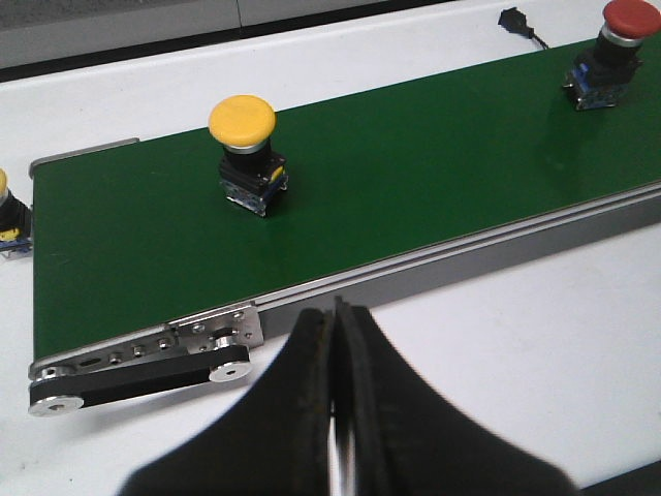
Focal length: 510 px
1. If the yellow button located at <242, 121> is to end up where the red button located at <634, 20> is now, must it go left or right in the camera view?
A: left B: right
B
2. In a 1x2 grid whose cells are indexed by increasing x, which cell contains the red button located at <634, 20>, column 1 or column 0?
A: column 1 B: column 0
A
